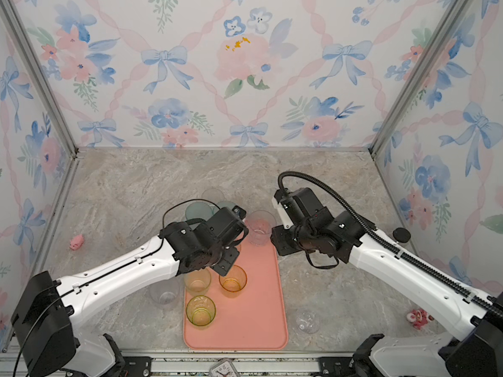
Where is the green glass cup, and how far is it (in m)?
(201, 310), 0.846 m
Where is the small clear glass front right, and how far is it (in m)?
(308, 322), 0.824 m
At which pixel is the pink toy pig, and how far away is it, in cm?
(75, 243), 95.6 cm
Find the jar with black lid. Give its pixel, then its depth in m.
(402, 235), 0.894 m
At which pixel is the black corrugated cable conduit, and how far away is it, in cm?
(319, 185), 56.4 cm
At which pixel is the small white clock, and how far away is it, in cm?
(224, 375), 73.7 cm
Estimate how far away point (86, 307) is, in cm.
43.0
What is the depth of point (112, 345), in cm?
66.1
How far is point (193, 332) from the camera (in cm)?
81.4
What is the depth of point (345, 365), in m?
0.764
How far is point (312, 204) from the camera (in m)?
0.615
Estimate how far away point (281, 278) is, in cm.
90.6
